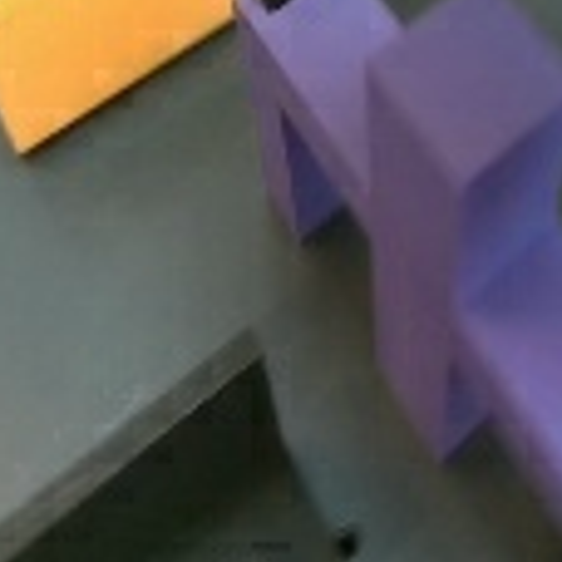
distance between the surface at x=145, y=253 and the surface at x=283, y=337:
5.2 cm
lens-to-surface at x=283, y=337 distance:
24.1 cm
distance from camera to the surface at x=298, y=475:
21.6 cm
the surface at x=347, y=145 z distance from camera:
18.3 cm
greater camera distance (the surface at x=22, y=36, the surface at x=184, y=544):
the surface at x=22, y=36
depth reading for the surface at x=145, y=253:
26.0 cm
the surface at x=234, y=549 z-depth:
20.9 cm
